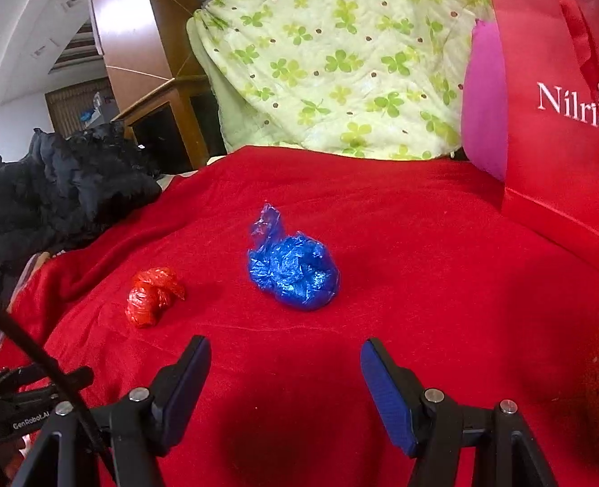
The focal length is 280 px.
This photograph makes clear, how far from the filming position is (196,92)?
941 mm

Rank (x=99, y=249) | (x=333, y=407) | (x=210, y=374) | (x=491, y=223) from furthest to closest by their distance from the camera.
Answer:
1. (x=99, y=249)
2. (x=491, y=223)
3. (x=210, y=374)
4. (x=333, y=407)

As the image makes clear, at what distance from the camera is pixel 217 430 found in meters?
0.168

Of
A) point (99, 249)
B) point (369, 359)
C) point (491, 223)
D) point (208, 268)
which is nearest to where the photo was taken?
point (369, 359)

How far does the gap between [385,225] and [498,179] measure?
0.938 ft

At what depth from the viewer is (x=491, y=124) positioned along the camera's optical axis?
1.264 feet

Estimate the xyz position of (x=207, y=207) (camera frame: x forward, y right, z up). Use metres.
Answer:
(0.630, -0.216, 0.089)

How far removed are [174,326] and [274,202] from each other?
33.6 cm

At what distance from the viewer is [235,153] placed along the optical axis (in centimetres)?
71.0

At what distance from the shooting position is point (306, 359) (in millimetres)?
213

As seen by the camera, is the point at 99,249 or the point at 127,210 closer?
the point at 99,249

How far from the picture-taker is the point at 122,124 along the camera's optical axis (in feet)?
3.020

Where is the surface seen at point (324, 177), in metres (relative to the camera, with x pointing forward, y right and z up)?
(0.619, 0.058, 0.151)

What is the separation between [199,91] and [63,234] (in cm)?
77.5

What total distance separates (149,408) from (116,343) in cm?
29.8

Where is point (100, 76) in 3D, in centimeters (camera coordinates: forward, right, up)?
(307.5, -321.7, 289.8)

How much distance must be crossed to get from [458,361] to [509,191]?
0.255 m

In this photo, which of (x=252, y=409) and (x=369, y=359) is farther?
(x=252, y=409)

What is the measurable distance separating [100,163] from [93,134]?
36.8 centimetres

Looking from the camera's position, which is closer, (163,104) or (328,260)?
(328,260)

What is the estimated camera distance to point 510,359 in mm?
154

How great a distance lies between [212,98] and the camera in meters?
1.026

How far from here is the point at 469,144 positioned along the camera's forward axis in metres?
0.508
